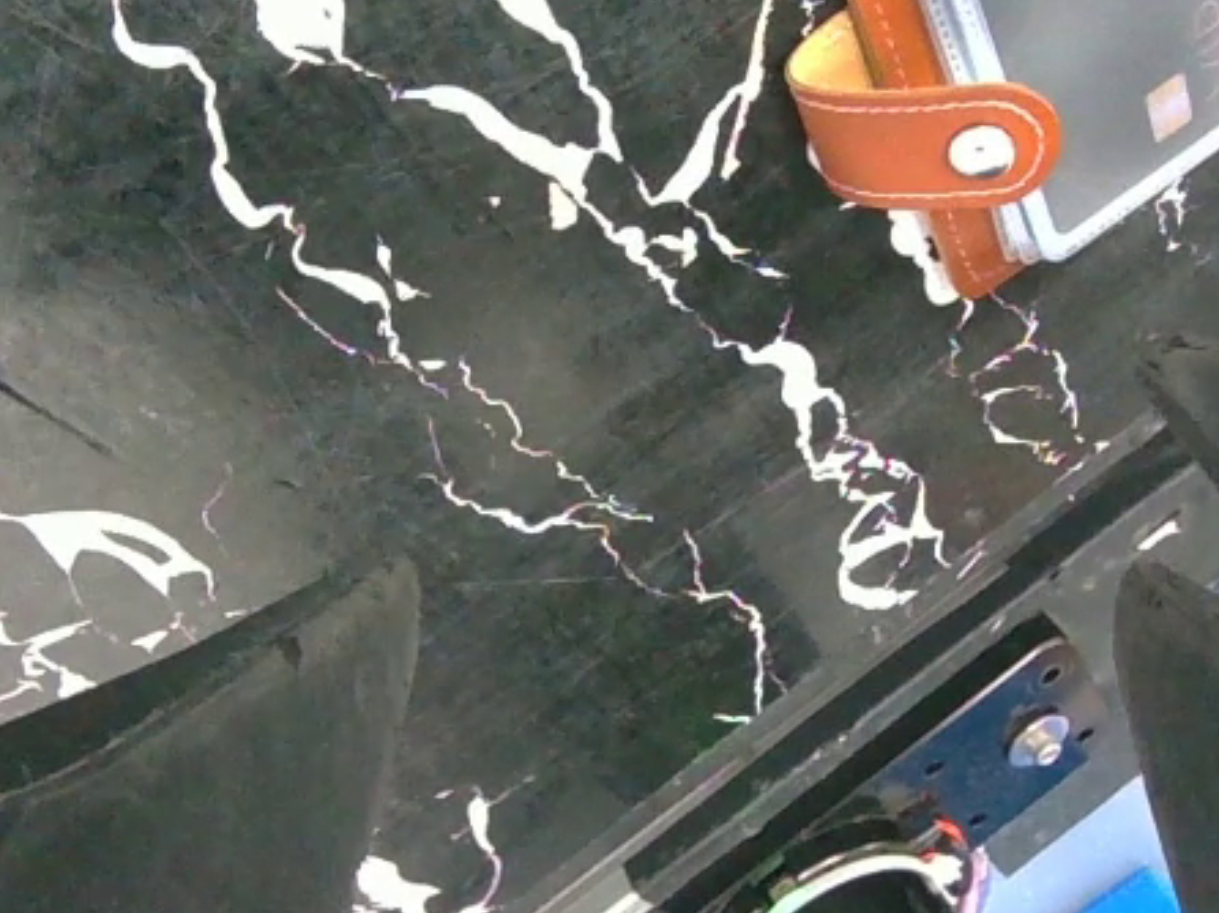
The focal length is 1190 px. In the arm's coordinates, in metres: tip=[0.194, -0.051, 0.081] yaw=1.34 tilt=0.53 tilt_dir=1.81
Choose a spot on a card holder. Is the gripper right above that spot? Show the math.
Card holder: pixel (930, 146)
Spot straight below the gripper: (580, 338)
Gap right in the image ≈ 0.046 m
Gap up in the image ≈ 0.035 m
Image right, in the arm's axes = (cos(yaw), sin(yaw)) = (cos(1.34), sin(1.34)) = (0.229, 0.973)
Image up, in the arm's axes = (-sin(yaw), cos(yaw)) = (-0.973, 0.229)
Move = gap right · image right + gap up · image up = 0.046 · (0.229, 0.973) + 0.035 · (-0.973, 0.229) = (-0.024, 0.053) m
Goal = tip + move = (0.194, -0.051) + (-0.024, 0.053) = (0.170, 0.002) m
Distance to move = √((-0.024)² + 0.053²) = 0.058 m
Lined up (within 0.02 m)? 0.058 ≥ 0.02, so no
